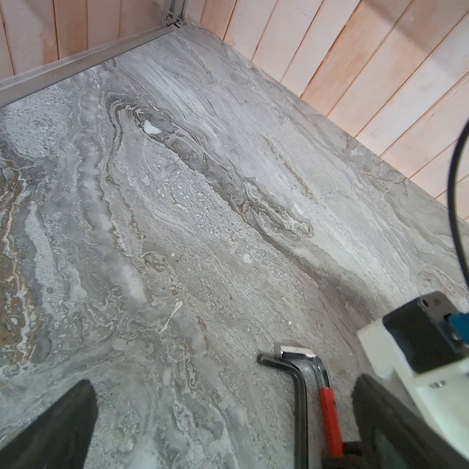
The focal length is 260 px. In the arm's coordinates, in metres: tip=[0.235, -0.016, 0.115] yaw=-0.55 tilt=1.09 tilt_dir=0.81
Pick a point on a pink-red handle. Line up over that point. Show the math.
Pink-red handle: at (333, 435)
Spot straight below the gripper: (161, 411)
Error right in the picture: about 0.135 m
Error up in the picture: about -0.014 m
Picture right, in the arm's axes = (cos(yaw), sin(yaw)) = (cos(-0.55), sin(-0.55)) = (0.853, -0.523)
Picture up, in the arm's axes = (-sin(yaw), cos(yaw)) = (0.523, 0.853)
Move = error right * picture right + error up * picture up = 0.135 * (0.853, -0.523) + (-0.014) * (0.523, 0.853) = (0.108, -0.083) m
Goal = tip + move = (0.235, -0.016) + (0.108, -0.083) = (0.343, -0.099) m
Length of the move = sqrt(0.108^2 + (-0.083)^2) = 0.136 m
Lined up before the move (within 0.02 m)? 0.136 >= 0.02, so no
